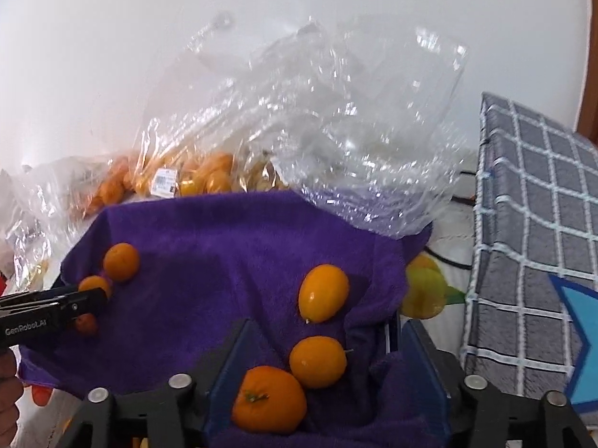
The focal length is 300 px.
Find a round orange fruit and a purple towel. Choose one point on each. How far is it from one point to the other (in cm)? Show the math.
Round orange fruit: at (317, 359), depth ≈ 15.4 cm
Purple towel: at (222, 260), depth ≈ 25.0 cm
Gap in the image plane ≈ 10.1 cm
Depth gap = 25.0 - 15.4 = 9.6 cm
Total distance = sqrt(gap in the image plane^2 + depth gap^2) = sqrt(10.1^2 + 9.6^2) = 13.9 cm
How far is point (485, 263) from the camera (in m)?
0.20
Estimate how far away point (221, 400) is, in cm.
7.3
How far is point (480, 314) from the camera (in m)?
0.17
